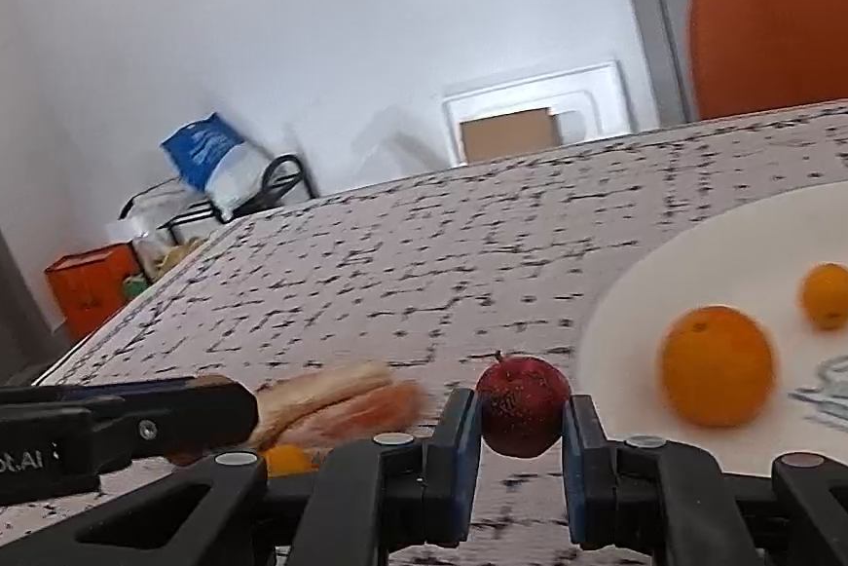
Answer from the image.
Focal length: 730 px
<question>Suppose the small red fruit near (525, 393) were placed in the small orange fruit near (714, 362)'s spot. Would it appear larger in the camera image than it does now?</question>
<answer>no</answer>
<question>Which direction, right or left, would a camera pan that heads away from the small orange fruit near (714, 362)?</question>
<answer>left</answer>
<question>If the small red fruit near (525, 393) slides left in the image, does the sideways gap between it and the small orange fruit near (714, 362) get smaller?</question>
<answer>no</answer>
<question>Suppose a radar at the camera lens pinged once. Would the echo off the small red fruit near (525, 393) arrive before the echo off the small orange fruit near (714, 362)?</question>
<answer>yes</answer>
